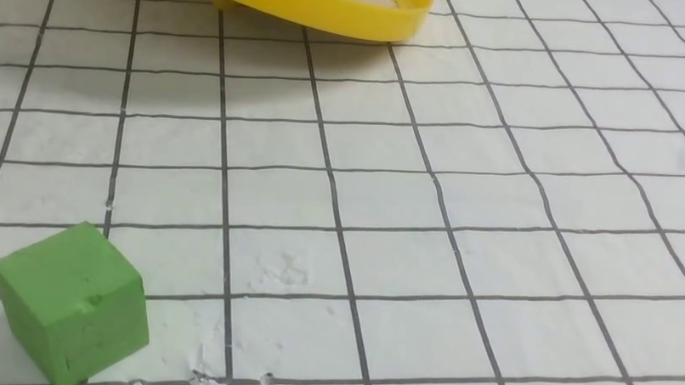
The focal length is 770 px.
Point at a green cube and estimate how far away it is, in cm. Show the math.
Location: (69, 284)
Edges: (44, 239), (108, 366)
Size in the image = √((108 - 44)² + (366 - 239)²) = 142 px
True size ≈ 4.6 cm
Distance = focal length · true size / size in the image = 770 · 4.6 / 142 = 24.9 cm
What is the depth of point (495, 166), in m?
0.36
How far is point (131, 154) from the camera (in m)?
0.35
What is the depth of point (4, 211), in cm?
31.2
